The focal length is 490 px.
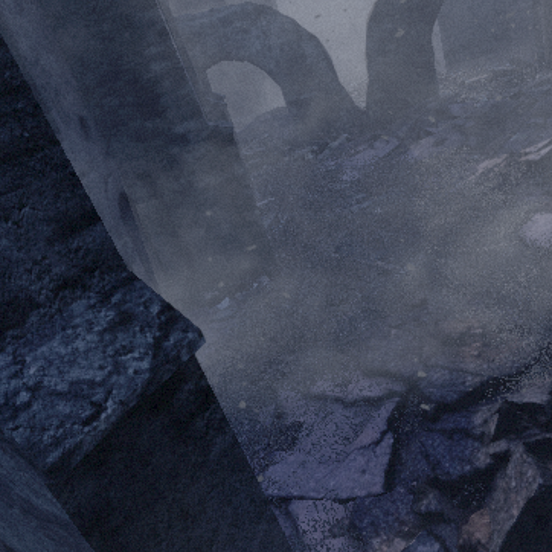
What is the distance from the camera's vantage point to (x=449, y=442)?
9.94 feet

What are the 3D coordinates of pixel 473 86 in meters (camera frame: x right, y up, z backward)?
(5.26, 5.07, -12.89)

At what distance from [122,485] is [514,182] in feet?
20.0

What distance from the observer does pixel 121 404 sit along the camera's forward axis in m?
1.41

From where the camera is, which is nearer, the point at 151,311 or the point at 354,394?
the point at 151,311

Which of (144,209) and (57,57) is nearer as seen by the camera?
(57,57)

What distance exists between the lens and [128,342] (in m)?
1.54

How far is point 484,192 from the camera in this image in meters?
6.70

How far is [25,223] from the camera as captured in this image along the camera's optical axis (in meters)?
1.46

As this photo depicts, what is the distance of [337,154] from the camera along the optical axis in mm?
10773

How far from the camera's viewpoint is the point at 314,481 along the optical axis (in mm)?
3340

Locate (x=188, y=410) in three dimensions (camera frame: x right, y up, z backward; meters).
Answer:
(-0.31, -0.47, -1.73)

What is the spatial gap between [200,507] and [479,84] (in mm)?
13605

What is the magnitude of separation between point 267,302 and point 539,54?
10936 mm

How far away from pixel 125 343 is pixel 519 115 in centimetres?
884

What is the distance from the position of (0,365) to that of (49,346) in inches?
5.2

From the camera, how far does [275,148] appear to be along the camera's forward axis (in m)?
12.9

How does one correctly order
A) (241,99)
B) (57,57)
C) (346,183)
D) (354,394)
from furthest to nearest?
(241,99)
(346,183)
(57,57)
(354,394)

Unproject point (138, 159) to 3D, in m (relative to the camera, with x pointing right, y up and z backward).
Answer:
(-1.74, 1.47, -6.11)

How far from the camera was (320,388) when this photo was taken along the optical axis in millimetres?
4198

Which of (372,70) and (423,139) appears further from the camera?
(372,70)

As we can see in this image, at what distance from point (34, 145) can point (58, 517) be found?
1115mm

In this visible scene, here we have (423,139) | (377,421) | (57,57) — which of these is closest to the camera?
(377,421)
